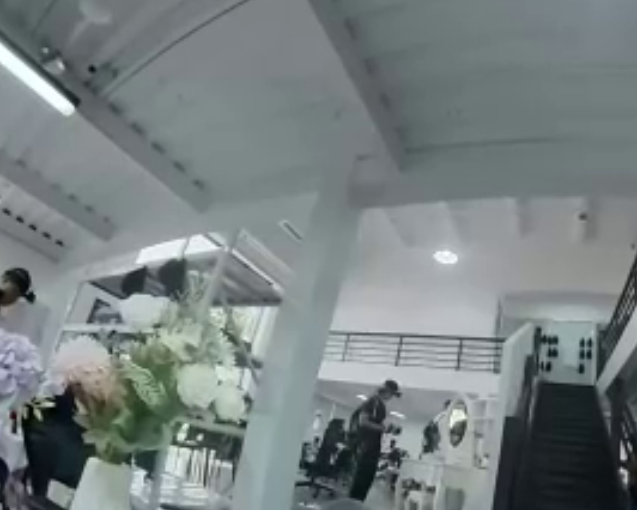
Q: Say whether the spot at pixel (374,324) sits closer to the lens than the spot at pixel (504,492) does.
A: no
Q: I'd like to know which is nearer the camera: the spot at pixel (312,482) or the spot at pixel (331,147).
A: The spot at pixel (331,147) is the nearer one.
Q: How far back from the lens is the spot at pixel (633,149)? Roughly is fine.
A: Around 1.6 m.
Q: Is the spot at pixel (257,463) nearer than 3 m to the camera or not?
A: yes
